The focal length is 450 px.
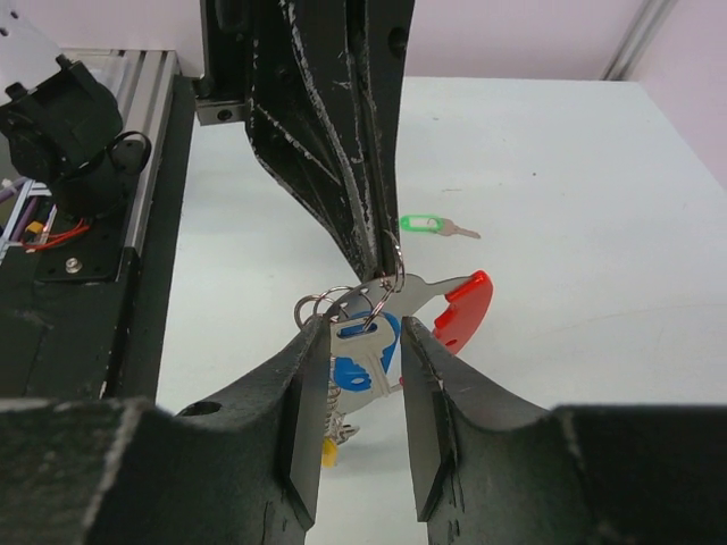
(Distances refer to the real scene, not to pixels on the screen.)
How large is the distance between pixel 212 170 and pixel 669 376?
0.536 meters

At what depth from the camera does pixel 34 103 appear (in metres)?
0.340

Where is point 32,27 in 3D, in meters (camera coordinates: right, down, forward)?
(-0.263, -0.194, 0.345)

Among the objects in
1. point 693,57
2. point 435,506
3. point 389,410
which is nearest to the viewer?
point 435,506

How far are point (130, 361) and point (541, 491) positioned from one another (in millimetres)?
427

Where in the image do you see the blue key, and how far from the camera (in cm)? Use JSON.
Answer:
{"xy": [361, 346], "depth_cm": 18.8}

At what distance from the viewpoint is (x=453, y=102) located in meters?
0.643

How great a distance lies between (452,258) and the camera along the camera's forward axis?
0.483 m

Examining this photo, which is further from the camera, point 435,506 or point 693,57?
point 693,57

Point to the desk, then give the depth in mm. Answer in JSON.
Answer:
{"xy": [591, 159], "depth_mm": 602}

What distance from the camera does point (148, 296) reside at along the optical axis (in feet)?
1.412

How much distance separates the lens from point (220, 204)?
0.496m

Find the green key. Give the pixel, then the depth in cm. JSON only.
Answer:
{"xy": [423, 224], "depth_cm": 50.7}

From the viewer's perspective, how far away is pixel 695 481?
0.031m

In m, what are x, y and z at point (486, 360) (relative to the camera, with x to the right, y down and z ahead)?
(0.111, 0.080, 0.419)

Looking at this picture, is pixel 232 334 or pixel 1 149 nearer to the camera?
pixel 232 334

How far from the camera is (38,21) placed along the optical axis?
0.592 m

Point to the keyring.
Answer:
[341, 302]

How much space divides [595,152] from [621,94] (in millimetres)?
172

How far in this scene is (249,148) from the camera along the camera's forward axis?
55.3 cm
